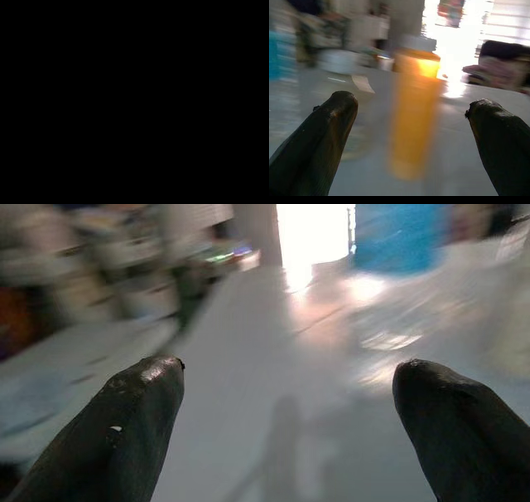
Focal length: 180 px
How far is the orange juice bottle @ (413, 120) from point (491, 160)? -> From the orange juice bottle @ (413, 120) to point (491, 160) it is 4.3 inches.
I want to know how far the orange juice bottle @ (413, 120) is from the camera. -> The distance from the camera to the orange juice bottle @ (413, 120) is 7.4 inches.
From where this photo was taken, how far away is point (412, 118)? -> The photo places point (412, 118) at a depth of 7.4 inches.
